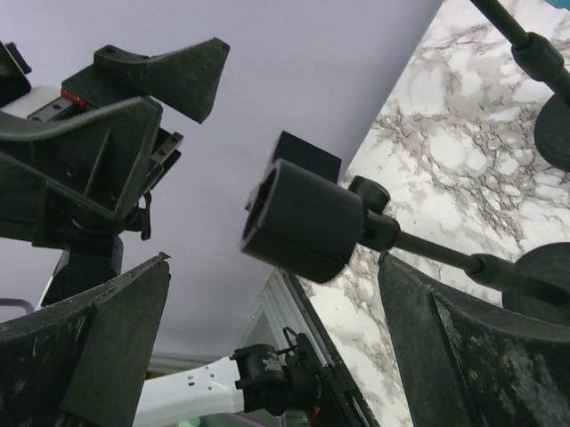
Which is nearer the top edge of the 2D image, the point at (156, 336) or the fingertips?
the fingertips
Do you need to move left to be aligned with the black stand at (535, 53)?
nope
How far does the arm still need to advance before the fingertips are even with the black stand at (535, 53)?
19.0 centimetres
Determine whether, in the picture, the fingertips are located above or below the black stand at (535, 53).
below
